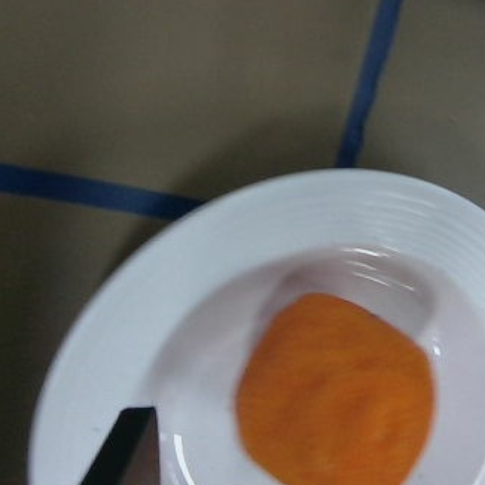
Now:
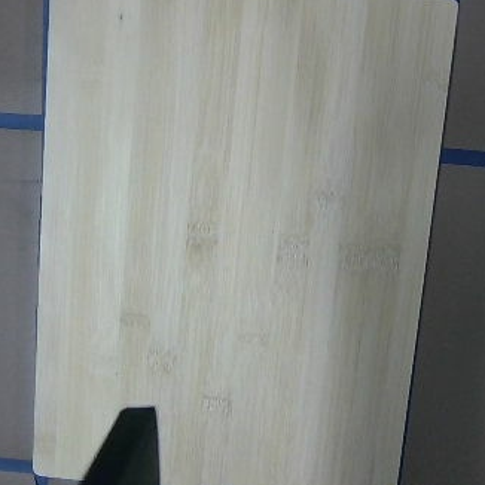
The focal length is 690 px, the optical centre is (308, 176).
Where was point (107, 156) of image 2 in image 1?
out of view
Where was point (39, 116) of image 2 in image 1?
out of view
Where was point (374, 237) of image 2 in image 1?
out of view
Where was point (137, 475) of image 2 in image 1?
on the gripper
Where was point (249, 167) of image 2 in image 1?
out of view
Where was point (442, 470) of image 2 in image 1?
out of view
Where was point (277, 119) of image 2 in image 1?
out of view
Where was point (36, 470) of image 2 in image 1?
out of view
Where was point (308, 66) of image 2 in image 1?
out of view
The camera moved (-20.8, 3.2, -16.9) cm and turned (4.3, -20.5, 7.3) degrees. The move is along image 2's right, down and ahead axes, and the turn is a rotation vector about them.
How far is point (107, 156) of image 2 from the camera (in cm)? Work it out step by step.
Same point in image 1: out of view, so can't triangulate
Depth by eye ≈ 42.9 cm
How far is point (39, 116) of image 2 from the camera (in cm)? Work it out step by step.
Same point in image 1: out of view, so can't triangulate
Depth by eye ≈ 43.6 cm
